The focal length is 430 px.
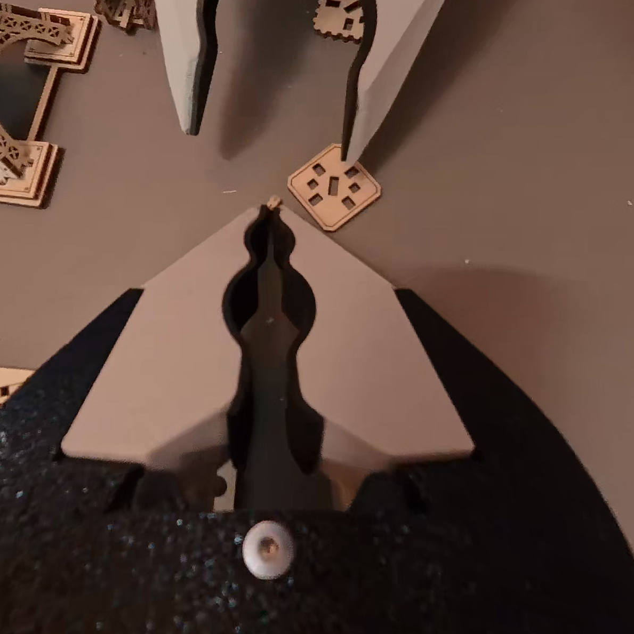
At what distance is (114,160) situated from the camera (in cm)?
14.9

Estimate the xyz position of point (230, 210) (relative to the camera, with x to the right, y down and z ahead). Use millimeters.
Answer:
(-32, -40, 149)

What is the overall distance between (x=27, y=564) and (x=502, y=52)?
197 mm

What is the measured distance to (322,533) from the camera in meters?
0.056

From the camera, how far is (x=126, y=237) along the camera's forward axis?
0.481 ft

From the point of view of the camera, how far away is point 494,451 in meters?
0.072

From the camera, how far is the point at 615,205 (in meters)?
0.154

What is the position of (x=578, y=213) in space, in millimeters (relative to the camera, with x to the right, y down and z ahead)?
(88, -38, 153)

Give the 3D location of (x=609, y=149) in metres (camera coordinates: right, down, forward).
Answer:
(0.101, -0.061, 0.155)

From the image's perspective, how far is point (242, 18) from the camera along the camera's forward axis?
0.155 metres

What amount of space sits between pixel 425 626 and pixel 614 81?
18.6 cm

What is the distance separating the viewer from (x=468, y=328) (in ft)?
0.487

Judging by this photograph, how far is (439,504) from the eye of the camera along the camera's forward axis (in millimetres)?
65

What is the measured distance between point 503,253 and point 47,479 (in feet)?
0.467

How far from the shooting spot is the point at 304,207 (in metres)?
0.148

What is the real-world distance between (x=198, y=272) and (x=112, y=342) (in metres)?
0.027
